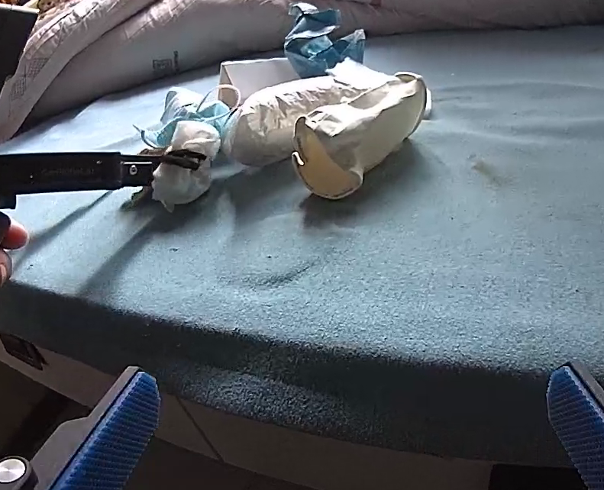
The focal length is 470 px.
Question: Need the farther of the spot at (46, 58) and the spot at (470, 265) from the camera.
Answer: That would be the spot at (46, 58).

Question: Need the farther of the spot at (489, 466) and the spot at (577, 19) from the camera.
Answer: That would be the spot at (577, 19).

Question: Need the farther of the spot at (1, 75) and the spot at (298, 437) from the camera.
Answer: That would be the spot at (298, 437).

Question: What depth would a depth sensor at the camera report for the spot at (355, 466)? Report lengths in m.
Answer: I'd say 0.248m.

Question: I want to know how far the spot at (1, 75) is from the spot at (355, 466). Report lengths in m.
Answer: They're about 0.284m apart.

